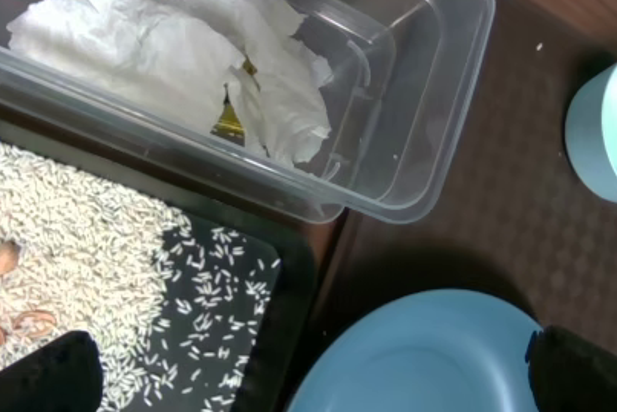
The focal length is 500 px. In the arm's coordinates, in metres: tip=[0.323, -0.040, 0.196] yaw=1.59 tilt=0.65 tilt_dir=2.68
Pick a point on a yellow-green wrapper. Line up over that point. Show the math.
Yellow-green wrapper: pixel (227, 118)
Going straight down, the gripper lands at: (192, 273)
Offset right in the image: about 0.009 m
Offset up in the image: about 0.080 m
Image right, in the arm's axes = (cos(yaw), sin(yaw)) = (cos(1.59), sin(1.59)) = (-0.019, 1.000)
Image up, in the arm's axes = (-sin(yaw), cos(yaw)) = (-1.000, -0.019)
Move = offset right * image right + offset up * image up = 0.009 * (-0.019, 1.000) + 0.080 * (-1.000, -0.019) = (-0.080, 0.007) m
Target = tip + move = (0.323, -0.040) + (-0.080, 0.007) = (0.243, -0.033) m
Length of the move = sqrt((-0.080)^2 + 0.007^2) = 0.080 m
Lined up before the move (within 0.02 m)? 0.080 >= 0.02, so no
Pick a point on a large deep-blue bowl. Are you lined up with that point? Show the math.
Large deep-blue bowl: pixel (432, 379)
Going straight down, the gripper lands at: (192, 273)
Offset right in the image: about 0.153 m
Offset up in the image: about -0.070 m
Image right, in the arm's axes = (cos(yaw), sin(yaw)) = (cos(1.59), sin(1.59)) = (-0.019, 1.000)
Image up, in the arm's axes = (-sin(yaw), cos(yaw)) = (-1.000, -0.019)
Move = offset right * image right + offset up * image up = 0.153 * (-0.019, 1.000) + (-0.070) * (-1.000, -0.019) = (0.067, 0.154) m
Target = tip + move = (0.323, -0.040) + (0.067, 0.154) = (0.390, 0.114) m
Length of the move = sqrt(0.067^2 + 0.154^2) = 0.168 m
Lined up (within 0.02 m)? 0.168 >= 0.02, so no
